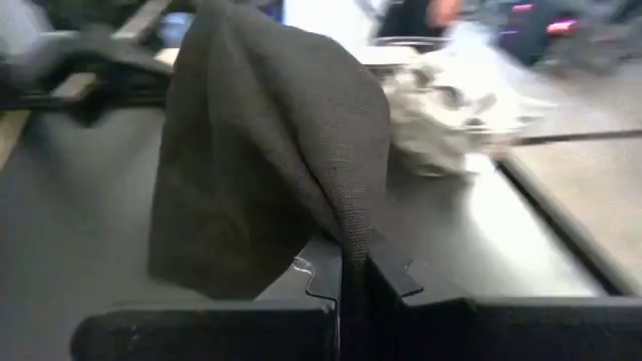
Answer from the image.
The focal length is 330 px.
Say the depth of the surface at column 488, row 275. Answer in cm. Reply in plain English.

Maybe 38cm.

Give me the depth of the black towel at pixel column 351, row 236. Answer in cm. Reply in plain English.

Maybe 9cm.

Give the depth of the surface at column 554, row 111 relative to the camera. Answer in cm. Reply in plain English.

It's about 225cm away.

What is the depth value of the surface at column 579, row 47? Answer in cm. Reply in plain English.

Around 273cm.

What distance is there between the black towel at pixel column 351, row 236 and the surface at column 579, row 47? Answer in cm. Reply in plain English.

Around 361cm.

Let me check the distance from the surface at column 615, row 80 to the surface at column 554, row 111. Answer in cm. Reply in plain English.

98cm

